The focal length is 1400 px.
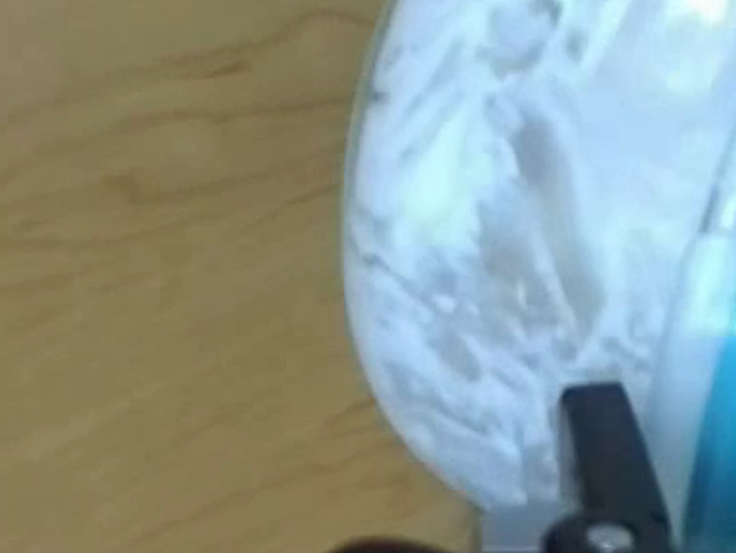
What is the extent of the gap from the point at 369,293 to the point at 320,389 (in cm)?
15.5

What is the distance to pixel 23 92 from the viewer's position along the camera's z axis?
26.9 cm

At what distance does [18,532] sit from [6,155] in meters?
0.087

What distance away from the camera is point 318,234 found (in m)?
0.330

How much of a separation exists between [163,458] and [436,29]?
6.85 inches

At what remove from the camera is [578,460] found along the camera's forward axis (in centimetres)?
14.4

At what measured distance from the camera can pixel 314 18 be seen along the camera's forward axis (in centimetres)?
30.6

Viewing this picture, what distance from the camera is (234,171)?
1.009 ft

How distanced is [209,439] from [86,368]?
41 mm

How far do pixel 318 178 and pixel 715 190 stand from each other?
184 mm

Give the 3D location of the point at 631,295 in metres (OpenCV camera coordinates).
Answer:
(0.030, 0.002, 0.157)

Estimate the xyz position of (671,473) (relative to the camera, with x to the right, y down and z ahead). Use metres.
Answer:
(0.034, 0.022, 0.153)

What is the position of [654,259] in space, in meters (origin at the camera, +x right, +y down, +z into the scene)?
(0.032, -0.002, 0.154)

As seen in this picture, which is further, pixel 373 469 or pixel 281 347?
pixel 373 469

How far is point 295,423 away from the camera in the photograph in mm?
347

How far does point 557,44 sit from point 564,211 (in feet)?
0.065

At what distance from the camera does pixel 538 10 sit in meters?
0.168

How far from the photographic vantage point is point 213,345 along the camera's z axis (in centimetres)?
32.4

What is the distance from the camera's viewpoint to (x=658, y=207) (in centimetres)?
15.4
